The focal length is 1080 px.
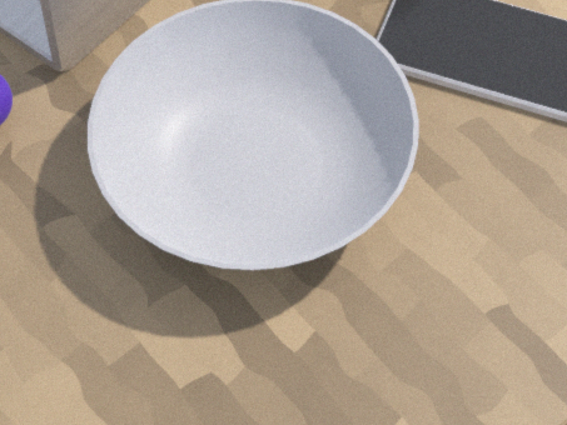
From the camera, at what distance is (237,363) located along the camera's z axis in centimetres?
59.1

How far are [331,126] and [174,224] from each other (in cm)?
11.7

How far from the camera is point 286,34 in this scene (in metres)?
0.667

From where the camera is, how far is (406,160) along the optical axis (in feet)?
1.977

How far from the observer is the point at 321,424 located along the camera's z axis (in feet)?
1.877

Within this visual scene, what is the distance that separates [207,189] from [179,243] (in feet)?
0.177

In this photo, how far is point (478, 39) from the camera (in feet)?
2.264

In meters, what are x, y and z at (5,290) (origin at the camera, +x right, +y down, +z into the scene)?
(-0.155, 0.044, 0.616)

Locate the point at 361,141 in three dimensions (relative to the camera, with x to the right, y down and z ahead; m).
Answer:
(0.047, -0.043, 0.646)

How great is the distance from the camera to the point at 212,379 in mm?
586

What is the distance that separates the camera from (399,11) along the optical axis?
2.305 feet

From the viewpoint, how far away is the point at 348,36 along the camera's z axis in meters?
0.652

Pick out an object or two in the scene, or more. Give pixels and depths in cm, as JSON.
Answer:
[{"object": "bowl", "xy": [253, 133], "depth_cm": 66.1}, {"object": "phone", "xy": [507, 53], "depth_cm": 68.4}]
